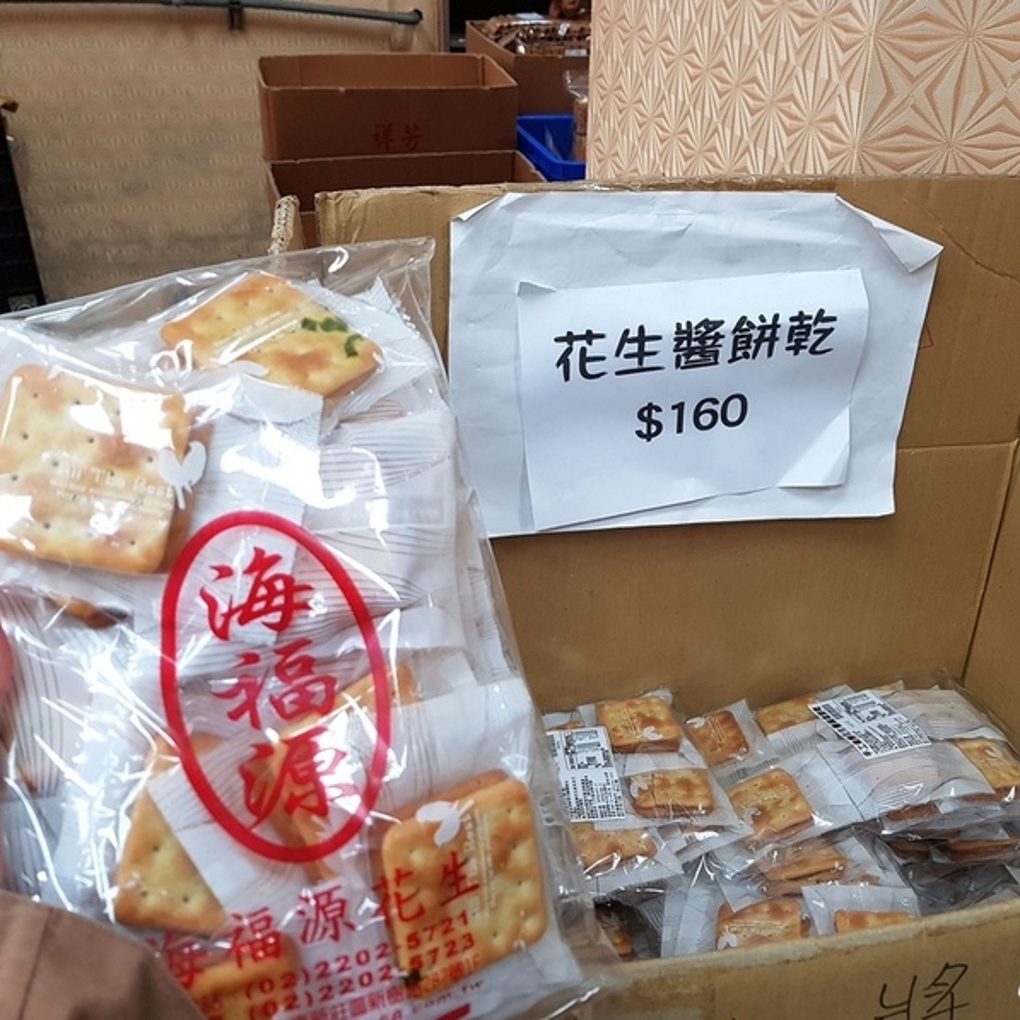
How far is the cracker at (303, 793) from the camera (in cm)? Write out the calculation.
Edges: (408, 665), (307, 874)
Real size ≈ 7.8 cm
Apparent size = √((408 − 307)² + (874 − 665)²) = 232 px
Focal length ≈ 1090 px
Distance from the camera = focal length × real size ÷ apparent size = 1090 × 7.8 ÷ 232 = 36.6 cm
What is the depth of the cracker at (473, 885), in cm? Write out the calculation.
Edges: (443, 793), (484, 968)
Real size ≈ 6.0 cm
Apparent size = √((484 − 443)² + (968 − 793)²) = 180 px
Distance from the camera = focal length × real size ÷ apparent size = 1090 × 6.0 ÷ 180 = 36.3 cm
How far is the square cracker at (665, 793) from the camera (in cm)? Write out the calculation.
Edges: (629, 797), (713, 791)
Real size ≈ 5.6 cm
Apparent size = √((713 − 629)² + (797 − 791)²) = 84 px
Distance from the camera = focal length × real size ÷ apparent size = 1090 × 5.6 ÷ 84 = 72.7 cm
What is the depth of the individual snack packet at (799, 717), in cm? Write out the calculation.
Edges: (754, 719), (852, 691)
Real size ≈ 7.3 cm
Apparent size = √((852 − 754)² + (719 − 691)²) = 102 px
Distance from the camera = focal length × real size ÷ apparent size = 1090 × 7.3 ÷ 102 = 78.0 cm
